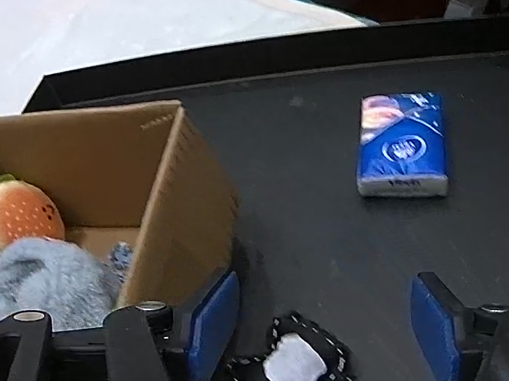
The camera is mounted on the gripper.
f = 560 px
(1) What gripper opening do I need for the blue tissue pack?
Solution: 5.1cm
